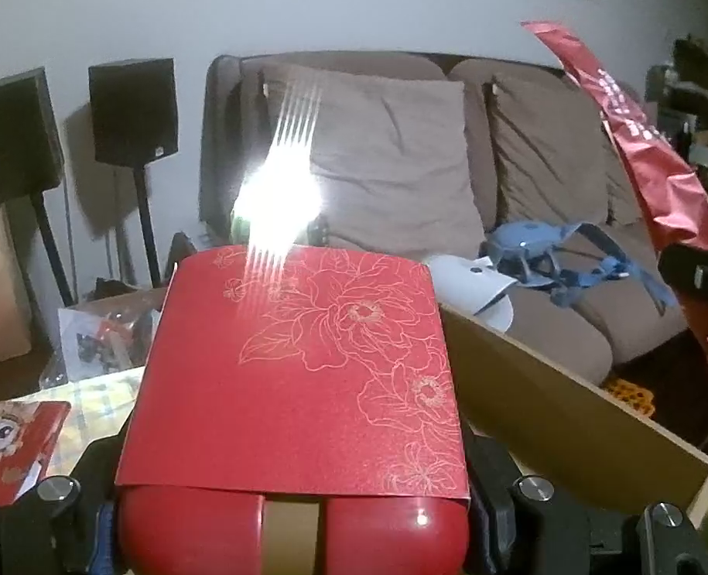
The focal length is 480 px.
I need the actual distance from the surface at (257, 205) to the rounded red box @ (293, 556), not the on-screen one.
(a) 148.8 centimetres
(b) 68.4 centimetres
(b)
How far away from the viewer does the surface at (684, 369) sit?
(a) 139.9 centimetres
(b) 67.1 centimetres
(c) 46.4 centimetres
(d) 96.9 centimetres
(a)
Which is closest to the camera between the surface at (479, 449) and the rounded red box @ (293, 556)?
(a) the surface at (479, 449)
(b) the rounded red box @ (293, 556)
(b)
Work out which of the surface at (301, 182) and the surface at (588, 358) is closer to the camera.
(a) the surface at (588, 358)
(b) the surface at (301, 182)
(b)
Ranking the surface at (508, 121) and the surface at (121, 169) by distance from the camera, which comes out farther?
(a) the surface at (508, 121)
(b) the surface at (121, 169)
(a)
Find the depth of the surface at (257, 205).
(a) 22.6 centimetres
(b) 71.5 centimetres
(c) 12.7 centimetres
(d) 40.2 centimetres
(b)
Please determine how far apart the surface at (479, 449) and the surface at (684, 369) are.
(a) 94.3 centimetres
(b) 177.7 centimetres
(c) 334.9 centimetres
(b)
